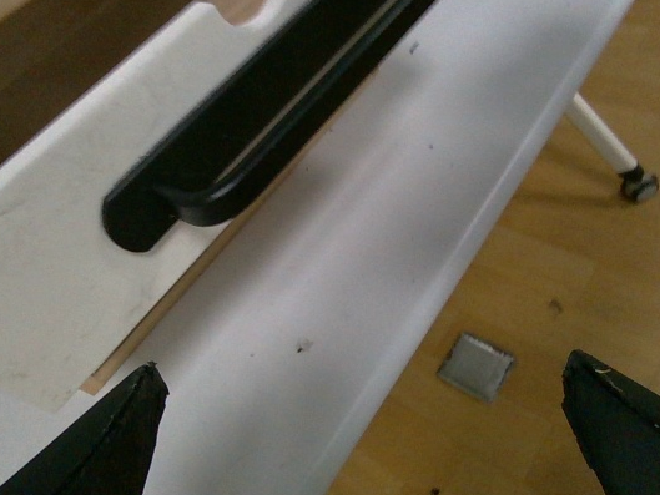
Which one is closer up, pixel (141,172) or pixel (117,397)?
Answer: Pixel (117,397) is nearer.
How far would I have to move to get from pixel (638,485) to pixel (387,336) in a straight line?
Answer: It comes to 215mm.
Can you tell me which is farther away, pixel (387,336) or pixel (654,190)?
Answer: Pixel (654,190) is further.
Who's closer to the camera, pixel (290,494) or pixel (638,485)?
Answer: Pixel (638,485) is closer to the camera.
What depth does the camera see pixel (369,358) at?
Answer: The camera is 291mm from pixel (369,358).
